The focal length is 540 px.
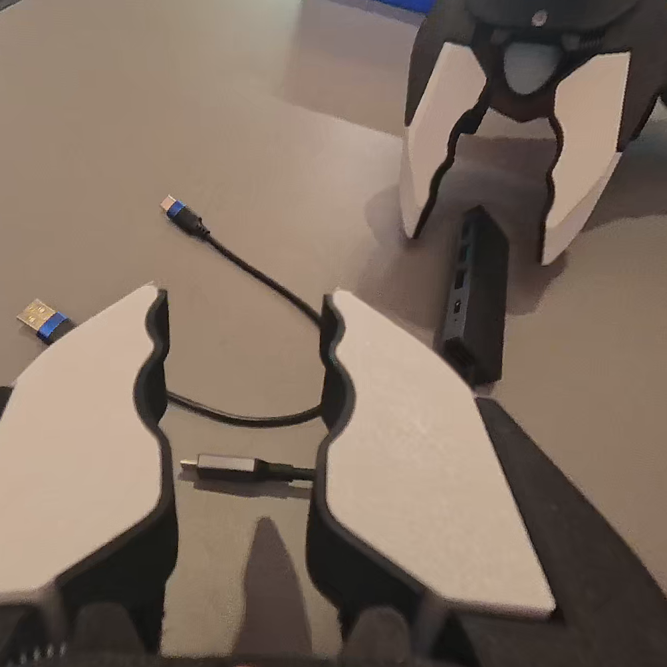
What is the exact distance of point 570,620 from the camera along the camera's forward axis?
0.066m

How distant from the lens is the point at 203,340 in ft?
0.789

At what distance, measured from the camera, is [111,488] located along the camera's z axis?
70 millimetres

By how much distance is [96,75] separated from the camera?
0.346m

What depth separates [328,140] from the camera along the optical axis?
35.9 cm

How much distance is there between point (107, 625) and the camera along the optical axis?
54 mm

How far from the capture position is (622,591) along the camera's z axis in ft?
0.231

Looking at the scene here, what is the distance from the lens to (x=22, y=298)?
0.229 metres

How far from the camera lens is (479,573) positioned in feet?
0.227
